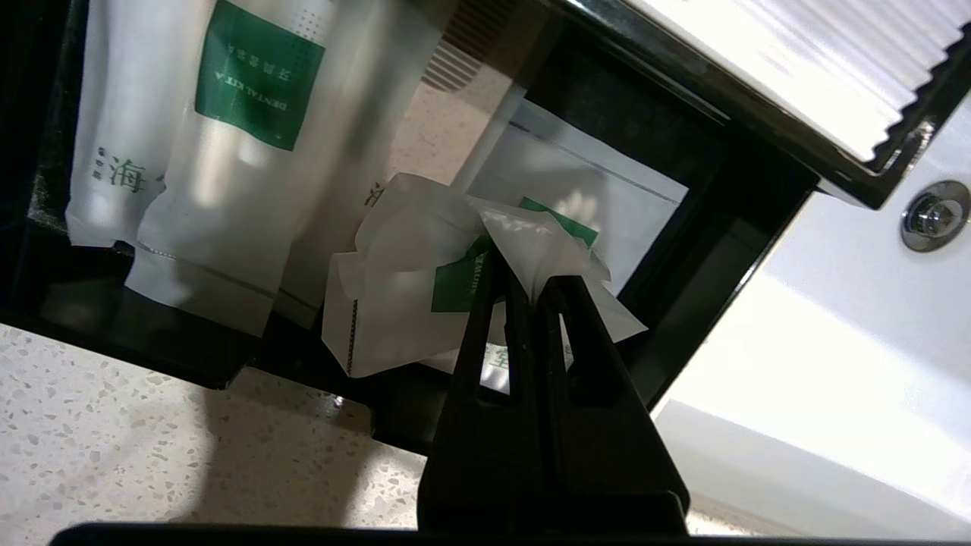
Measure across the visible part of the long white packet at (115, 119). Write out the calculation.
Physical size ≈ 2.7 cm
Edges: (78, 115), (177, 126)
Size in pixels = √((177 - 78)² + (126 - 115)²) = 100 px
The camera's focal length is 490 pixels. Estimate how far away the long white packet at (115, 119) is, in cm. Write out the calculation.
Depth = focal length × physical size / size in pixels = 490 × 2.7 / 100 = 13.2 cm
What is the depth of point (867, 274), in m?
0.397
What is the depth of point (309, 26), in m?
0.123
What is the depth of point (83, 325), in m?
0.127
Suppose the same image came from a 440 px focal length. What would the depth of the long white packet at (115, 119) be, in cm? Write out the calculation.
Depth = focal length × physical size / size in pixels = 440 × 2.7 / 100 = 11.9 cm
